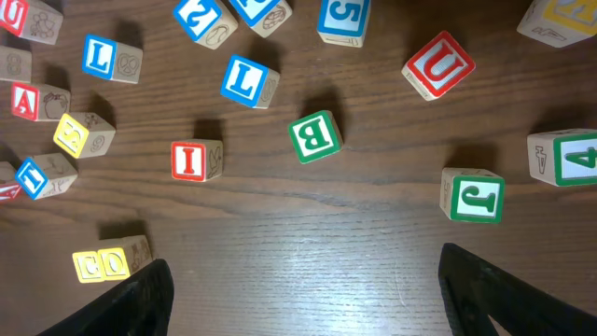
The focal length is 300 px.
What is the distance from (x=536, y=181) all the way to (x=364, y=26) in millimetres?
161

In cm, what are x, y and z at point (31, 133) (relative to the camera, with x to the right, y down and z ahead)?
(-27.1, -3.3, 30.7)

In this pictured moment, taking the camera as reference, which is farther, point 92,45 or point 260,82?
point 92,45

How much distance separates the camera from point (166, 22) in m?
0.254

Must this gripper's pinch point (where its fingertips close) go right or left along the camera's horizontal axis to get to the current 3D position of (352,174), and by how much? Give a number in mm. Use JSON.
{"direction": "right", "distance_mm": 45}

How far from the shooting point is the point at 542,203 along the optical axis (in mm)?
211

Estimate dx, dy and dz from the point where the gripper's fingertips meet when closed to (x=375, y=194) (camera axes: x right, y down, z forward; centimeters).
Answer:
(6.3, -1.3, 14.1)

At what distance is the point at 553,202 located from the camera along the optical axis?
0.685 feet

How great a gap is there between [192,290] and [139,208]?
0.094 metres

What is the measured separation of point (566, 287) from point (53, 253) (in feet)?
1.544

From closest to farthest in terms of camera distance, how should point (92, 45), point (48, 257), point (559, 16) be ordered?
point (559, 16) → point (92, 45) → point (48, 257)

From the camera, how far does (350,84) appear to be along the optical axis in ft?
0.747

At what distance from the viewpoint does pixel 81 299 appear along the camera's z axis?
0.327 m

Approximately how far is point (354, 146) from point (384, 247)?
85 millimetres

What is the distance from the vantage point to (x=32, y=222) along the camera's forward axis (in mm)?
326

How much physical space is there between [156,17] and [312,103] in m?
0.154

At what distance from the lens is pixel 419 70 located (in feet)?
0.616

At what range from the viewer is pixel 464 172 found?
0.665 ft

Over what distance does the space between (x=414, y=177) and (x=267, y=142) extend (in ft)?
0.389

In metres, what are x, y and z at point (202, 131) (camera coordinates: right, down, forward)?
(-0.080, -0.030, 0.262)

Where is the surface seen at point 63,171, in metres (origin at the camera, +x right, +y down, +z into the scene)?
(-0.224, 0.005, 0.290)

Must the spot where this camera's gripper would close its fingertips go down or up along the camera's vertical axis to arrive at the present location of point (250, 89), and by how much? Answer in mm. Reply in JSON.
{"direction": "up", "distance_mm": 89}

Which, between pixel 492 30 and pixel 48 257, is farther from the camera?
pixel 48 257

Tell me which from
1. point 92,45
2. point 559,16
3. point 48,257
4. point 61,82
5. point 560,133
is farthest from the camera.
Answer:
point 48,257

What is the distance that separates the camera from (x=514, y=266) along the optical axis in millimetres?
221

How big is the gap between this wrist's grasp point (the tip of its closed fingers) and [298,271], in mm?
175
